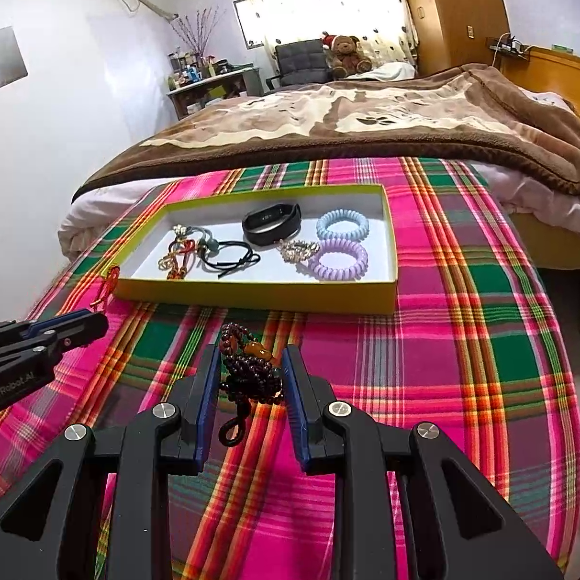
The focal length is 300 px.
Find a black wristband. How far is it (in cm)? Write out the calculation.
Position in the image: (262, 218)
Edges: (244, 234), (301, 215)
Apparent size = sqrt((301 - 244)^2 + (234 - 215)^2) = 60 px
True size: about 6.2 cm
Depth = focal length * true size / apparent size = 300 * 6.2 / 60 = 31.0 cm
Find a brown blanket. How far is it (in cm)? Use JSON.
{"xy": [461, 113], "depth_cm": 75.8}
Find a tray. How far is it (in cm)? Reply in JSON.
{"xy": [278, 285], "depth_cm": 20.7}
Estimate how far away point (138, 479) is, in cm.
5.1
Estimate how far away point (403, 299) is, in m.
0.204
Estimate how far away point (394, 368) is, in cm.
16.7
